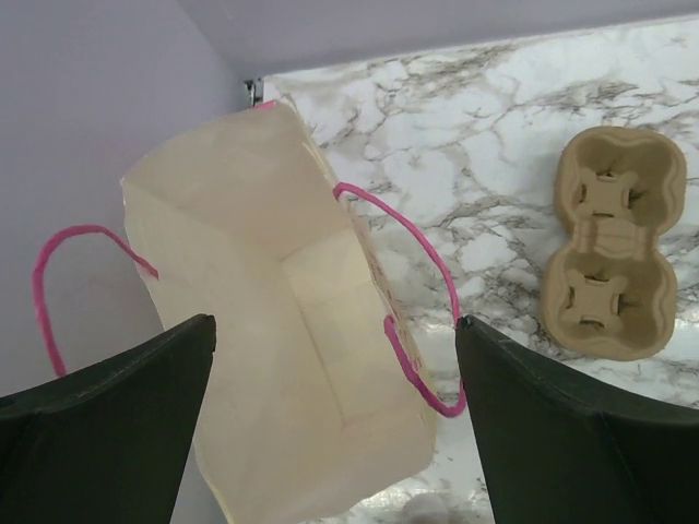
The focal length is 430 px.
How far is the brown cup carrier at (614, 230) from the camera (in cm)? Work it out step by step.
Real span ≈ 21.4 cm
Edges: (604, 357), (623, 128)
Span in pixels = √((623 − 604)² + (357 − 128)²) = 230 px
Depth = focal length × real span ÷ span in pixels = 430 × 21.4 ÷ 230 = 40.0 cm
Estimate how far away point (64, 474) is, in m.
0.07
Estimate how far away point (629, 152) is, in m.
0.40
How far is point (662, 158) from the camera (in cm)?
39.5
